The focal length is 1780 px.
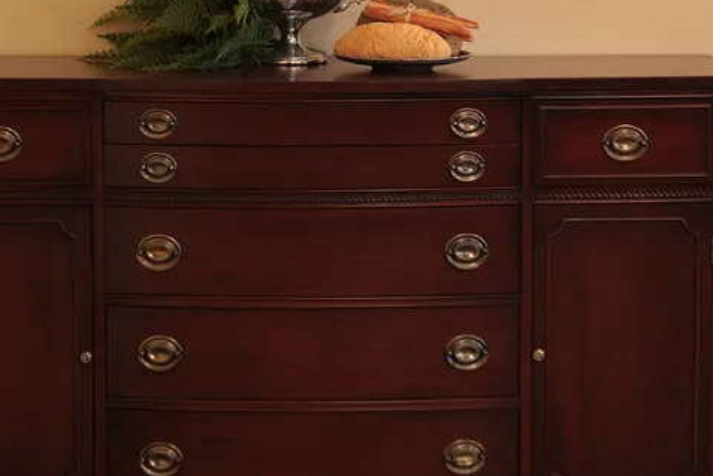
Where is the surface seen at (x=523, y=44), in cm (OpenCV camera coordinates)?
(32, -37, 339)

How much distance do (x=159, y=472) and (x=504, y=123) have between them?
86cm

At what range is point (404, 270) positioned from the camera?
309 centimetres

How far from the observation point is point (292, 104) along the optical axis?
9.87 feet

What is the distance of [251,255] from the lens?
3.06 metres

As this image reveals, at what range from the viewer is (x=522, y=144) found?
10.0 feet

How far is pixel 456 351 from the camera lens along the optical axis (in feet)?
10.2

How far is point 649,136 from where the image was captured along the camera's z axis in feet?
10.1

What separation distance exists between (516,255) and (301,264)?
1.23 feet

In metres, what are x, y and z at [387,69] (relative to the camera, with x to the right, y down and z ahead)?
(0.06, -0.30, 3.15)

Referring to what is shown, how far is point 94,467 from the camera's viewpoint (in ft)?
10.3

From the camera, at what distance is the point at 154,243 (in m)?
3.06

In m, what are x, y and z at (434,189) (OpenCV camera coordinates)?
(0.13, -0.08, 3.06)

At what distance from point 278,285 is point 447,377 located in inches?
13.4

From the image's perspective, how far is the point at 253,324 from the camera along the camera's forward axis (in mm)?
3090

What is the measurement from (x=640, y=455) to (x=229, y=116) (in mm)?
950

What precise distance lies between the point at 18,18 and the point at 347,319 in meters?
0.87

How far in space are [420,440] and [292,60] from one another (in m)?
0.71
